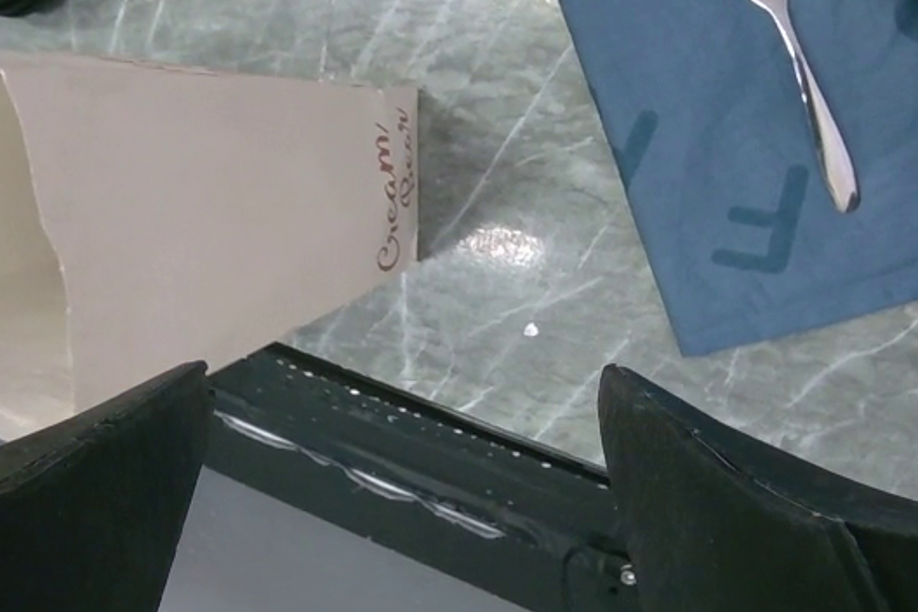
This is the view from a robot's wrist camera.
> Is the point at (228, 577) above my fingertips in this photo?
No.
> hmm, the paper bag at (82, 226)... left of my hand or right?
Pretty sure it's left.
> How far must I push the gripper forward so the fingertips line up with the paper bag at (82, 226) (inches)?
Around 2.3 in to go.
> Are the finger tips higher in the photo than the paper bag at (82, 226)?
No.
